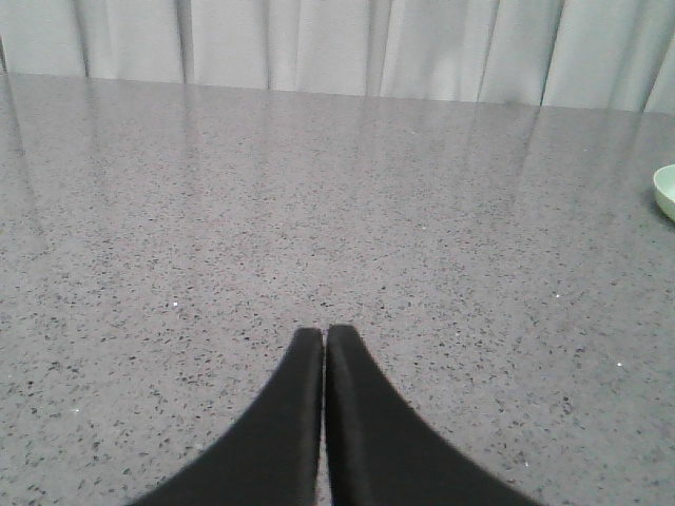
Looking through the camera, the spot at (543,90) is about 0.75 meters away.
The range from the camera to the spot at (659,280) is 0.34 meters.
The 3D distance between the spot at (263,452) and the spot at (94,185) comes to 0.40 meters.
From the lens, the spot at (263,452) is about 0.07 meters away.
